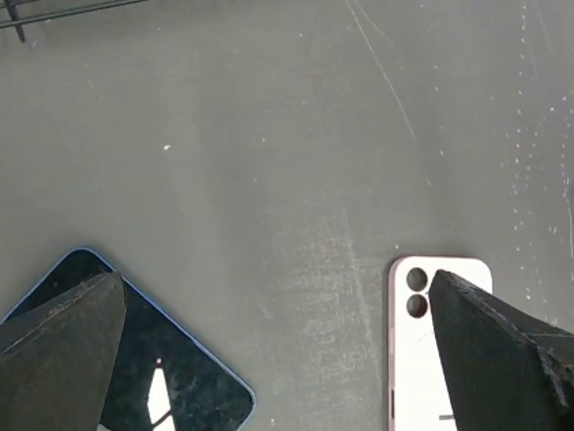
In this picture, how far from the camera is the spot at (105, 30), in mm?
333
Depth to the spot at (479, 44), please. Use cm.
41.0
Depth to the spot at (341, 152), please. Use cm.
36.8
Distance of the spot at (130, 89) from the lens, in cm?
33.3
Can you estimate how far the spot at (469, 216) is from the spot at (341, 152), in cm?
10.7
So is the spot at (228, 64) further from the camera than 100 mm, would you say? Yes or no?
yes
